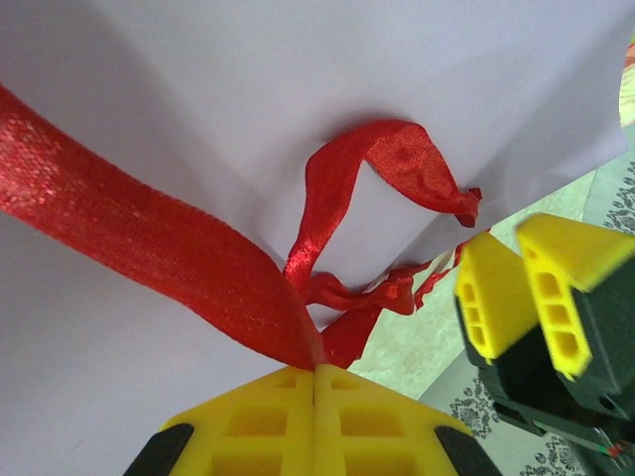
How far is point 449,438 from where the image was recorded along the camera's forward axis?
0.061 m

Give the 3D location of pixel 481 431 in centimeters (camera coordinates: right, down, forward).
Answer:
(27.8, 31.0, 62.8)

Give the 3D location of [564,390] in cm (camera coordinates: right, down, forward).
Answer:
(11.7, 6.9, 17.9)

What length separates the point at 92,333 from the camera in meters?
0.166

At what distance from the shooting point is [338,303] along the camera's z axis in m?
0.243

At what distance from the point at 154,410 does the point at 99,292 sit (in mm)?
100

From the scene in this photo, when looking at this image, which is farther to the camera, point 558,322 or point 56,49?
point 558,322

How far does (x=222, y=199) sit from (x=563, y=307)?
0.145 m

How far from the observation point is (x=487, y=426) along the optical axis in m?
0.628

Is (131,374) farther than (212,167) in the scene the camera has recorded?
Yes

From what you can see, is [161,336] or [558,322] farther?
[161,336]

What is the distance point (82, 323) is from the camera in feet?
0.528

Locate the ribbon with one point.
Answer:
(150, 239)

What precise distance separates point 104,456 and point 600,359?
0.811 ft

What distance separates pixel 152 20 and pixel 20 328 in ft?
0.396

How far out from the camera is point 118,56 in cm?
11.6

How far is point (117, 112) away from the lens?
124 millimetres

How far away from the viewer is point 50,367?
0.163 m
